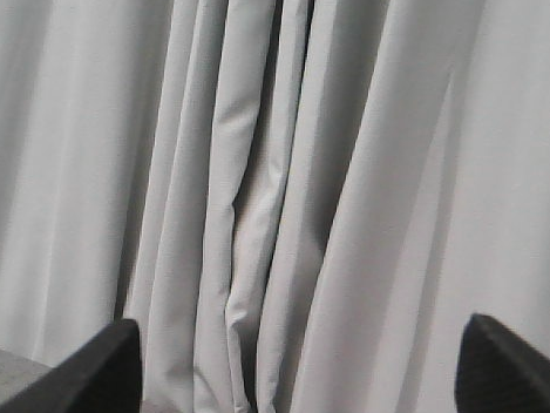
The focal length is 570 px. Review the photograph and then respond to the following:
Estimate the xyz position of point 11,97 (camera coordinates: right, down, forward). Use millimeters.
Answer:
(-342, -141, 773)

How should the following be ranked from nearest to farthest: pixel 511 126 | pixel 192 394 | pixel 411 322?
pixel 511 126, pixel 411 322, pixel 192 394

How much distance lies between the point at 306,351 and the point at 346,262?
4.15 inches

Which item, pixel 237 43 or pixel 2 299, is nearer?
pixel 237 43

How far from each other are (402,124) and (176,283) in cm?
30.7

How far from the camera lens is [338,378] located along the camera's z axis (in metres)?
0.615

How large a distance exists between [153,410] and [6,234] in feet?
1.042

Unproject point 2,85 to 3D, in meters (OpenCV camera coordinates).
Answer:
(-0.348, -0.156, 0.764)

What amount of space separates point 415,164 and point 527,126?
0.375 ft

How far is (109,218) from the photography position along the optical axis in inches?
27.62

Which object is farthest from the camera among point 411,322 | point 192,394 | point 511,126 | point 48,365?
point 48,365

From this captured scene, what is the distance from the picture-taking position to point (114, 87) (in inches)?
26.99

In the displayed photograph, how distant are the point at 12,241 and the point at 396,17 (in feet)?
1.870

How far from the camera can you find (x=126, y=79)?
689mm

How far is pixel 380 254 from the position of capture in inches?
23.72

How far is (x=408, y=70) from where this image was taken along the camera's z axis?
1.863 ft

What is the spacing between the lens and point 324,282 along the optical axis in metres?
0.599

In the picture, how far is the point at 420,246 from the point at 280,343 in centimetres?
18.1

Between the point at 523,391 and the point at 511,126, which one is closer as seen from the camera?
the point at 523,391

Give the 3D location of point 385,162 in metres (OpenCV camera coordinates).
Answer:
(0.113, -0.045, 0.582)

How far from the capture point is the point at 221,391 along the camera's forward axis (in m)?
0.653

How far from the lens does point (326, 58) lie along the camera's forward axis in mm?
575
